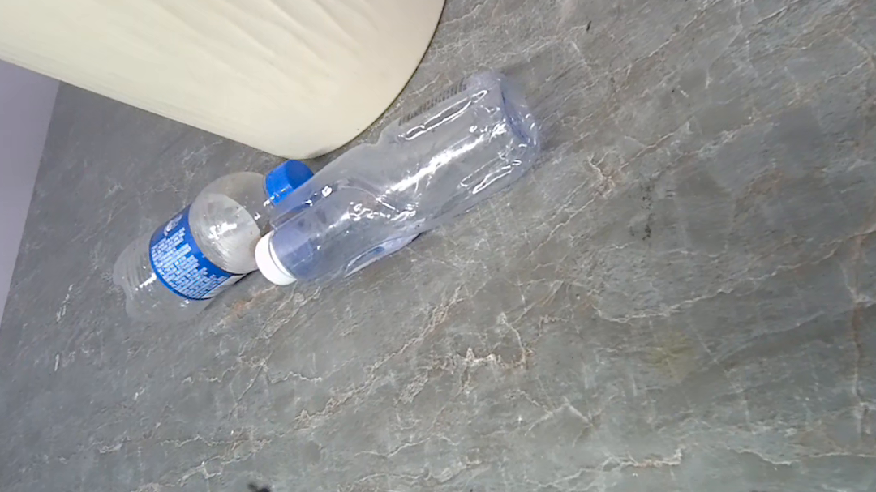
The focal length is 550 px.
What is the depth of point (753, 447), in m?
0.21
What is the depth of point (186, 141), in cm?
50.1
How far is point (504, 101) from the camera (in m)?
0.26
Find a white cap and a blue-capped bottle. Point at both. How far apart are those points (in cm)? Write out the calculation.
White cap: pixel (277, 275), depth: about 32.6 cm
Blue-capped bottle: pixel (180, 264), depth: about 35.5 cm
Gap across the image: about 7.6 cm
Depth gap = 35.5 - 32.6 = 2.9 cm
Total distance = sqrt(gap across the image^2 + depth gap^2) = sqrt(7.6^2 + 2.9^2) = 8.1 cm
